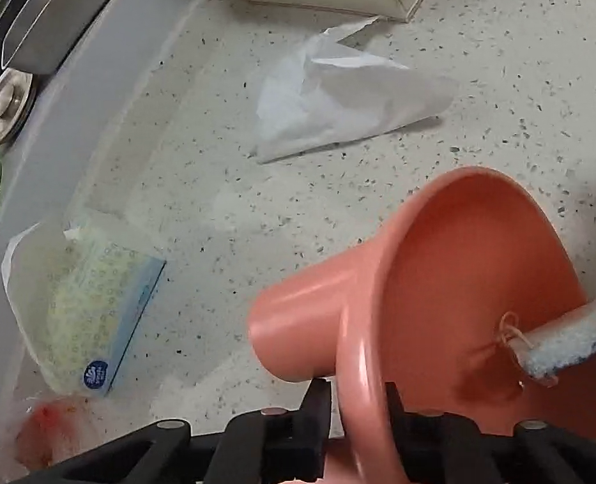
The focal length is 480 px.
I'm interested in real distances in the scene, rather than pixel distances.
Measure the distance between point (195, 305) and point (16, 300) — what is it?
0.127 meters

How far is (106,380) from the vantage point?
349mm

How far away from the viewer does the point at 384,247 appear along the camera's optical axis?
115 millimetres

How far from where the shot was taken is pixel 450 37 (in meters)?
0.271

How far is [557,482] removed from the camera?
0.207ft

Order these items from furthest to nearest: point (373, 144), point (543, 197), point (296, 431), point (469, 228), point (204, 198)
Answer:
point (204, 198) > point (373, 144) > point (543, 197) > point (469, 228) > point (296, 431)

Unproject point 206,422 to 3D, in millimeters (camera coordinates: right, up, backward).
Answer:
(-63, -117, -294)

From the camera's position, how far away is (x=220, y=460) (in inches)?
3.13

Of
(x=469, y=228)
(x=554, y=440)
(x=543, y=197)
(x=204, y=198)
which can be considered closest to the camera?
(x=554, y=440)

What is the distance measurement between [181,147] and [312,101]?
14.9cm

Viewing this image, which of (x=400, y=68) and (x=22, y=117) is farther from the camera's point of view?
(x=22, y=117)

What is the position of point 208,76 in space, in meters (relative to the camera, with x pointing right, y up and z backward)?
(-0.081, 0.145, -0.398)

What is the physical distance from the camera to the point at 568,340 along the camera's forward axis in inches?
4.79

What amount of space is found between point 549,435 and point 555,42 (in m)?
0.236

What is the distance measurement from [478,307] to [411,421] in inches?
3.07

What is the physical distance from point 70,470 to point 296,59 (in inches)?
11.88

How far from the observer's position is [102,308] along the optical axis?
326 millimetres

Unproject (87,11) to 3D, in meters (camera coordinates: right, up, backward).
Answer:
(-0.176, 0.189, -0.331)

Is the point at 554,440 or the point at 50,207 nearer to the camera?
the point at 554,440

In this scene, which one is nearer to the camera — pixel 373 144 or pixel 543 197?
pixel 543 197

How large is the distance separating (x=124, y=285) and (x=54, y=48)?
0.675 feet

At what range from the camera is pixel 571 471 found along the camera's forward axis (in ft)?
0.216

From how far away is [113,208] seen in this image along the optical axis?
403 mm
